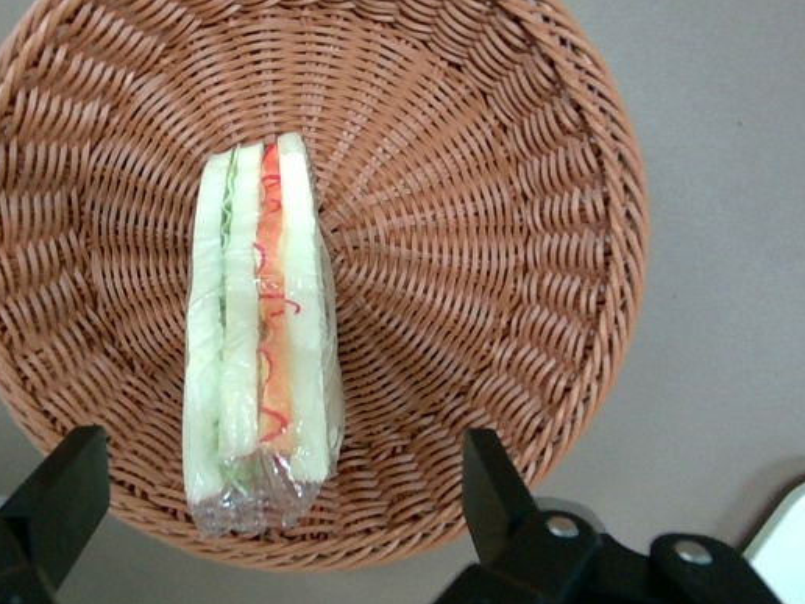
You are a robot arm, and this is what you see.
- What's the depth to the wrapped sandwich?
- The wrapped sandwich sits 19.9 cm from the camera.
